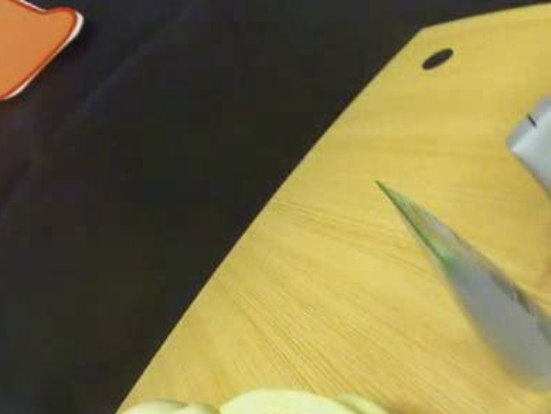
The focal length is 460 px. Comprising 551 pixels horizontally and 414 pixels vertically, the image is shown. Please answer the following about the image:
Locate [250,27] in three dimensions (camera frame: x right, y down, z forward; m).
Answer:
(-0.037, -0.280, 0.573)

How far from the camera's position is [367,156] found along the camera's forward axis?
509 mm

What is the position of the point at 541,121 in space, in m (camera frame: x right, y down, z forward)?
(0.094, -0.041, 0.144)

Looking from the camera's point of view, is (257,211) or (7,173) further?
(257,211)

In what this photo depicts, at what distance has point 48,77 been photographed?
48.3 cm

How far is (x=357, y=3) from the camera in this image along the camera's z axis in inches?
23.69

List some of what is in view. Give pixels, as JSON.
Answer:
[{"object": "frosted grey tube", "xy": [495, 298]}]

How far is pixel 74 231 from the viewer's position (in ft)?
1.758

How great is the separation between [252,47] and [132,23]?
0.538 ft

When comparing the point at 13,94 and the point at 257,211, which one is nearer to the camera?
the point at 13,94

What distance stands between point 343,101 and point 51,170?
41.4 cm

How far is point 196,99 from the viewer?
58.4 centimetres

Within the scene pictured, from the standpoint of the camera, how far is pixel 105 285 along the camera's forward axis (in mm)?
567

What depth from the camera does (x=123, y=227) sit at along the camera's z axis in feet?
1.861

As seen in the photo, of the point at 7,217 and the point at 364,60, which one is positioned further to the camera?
the point at 364,60

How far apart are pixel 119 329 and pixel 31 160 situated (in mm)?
288

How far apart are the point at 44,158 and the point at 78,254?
148mm

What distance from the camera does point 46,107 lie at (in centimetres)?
48.8
